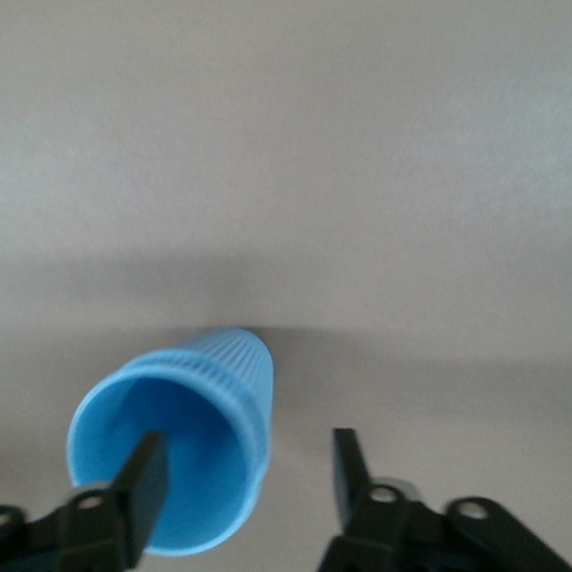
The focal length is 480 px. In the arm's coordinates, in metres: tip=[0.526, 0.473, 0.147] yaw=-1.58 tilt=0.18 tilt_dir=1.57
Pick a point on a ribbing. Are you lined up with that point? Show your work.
Ribbing: pixel (234, 363)
Going straight down, the gripper lands at: (303, 339)
Offset right in the image ≈ -0.024 m
Offset up in the image ≈ 0.009 m (as if seen from straight overhead; perspective puts the point's pixel below the landing spot)
Image right, in the arm's axes = (cos(yaw), sin(yaw)) = (cos(-1.58), sin(-1.58)) = (-0.009, -1.000)
Image up, in the arm's axes = (-sin(yaw), cos(yaw)) = (1.000, -0.009)
Move = offset right × image right + offset up × image up = -0.024 × (-0.009, -1.000) + 0.009 × (1.000, -0.009) = (0.009, 0.024) m
Target = tip + move = (0.526, 0.473) + (0.009, 0.024) = (0.535, 0.497) m
Distance to move = √(0.009² + 0.024²) = 0.026 m
Lined up (within 0.02 m)? 0.026 ≥ 0.02, so no
